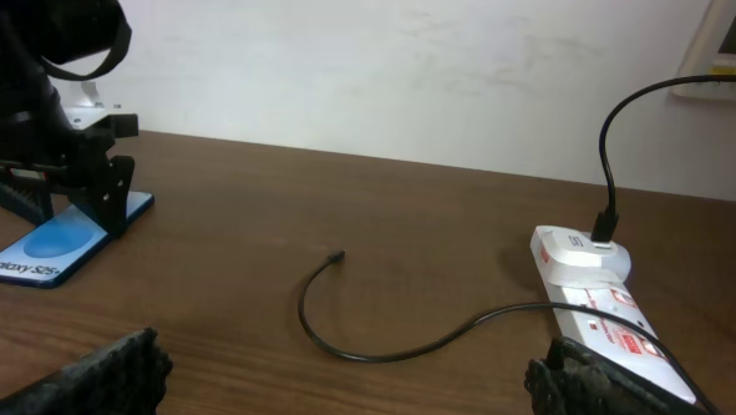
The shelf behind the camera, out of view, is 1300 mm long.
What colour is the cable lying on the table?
The cable is black.

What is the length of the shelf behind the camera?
1300 mm

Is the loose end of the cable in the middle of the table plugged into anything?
No, it's unplugged.

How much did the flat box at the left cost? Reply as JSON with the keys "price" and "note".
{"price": null, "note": "The photo doesn't show what the box cost."}

How far would I have to move to get from pixel (x=67, y=231) to the plain pale wall @ (x=395, y=57) in a straight line?
I'd say 43.7 cm.

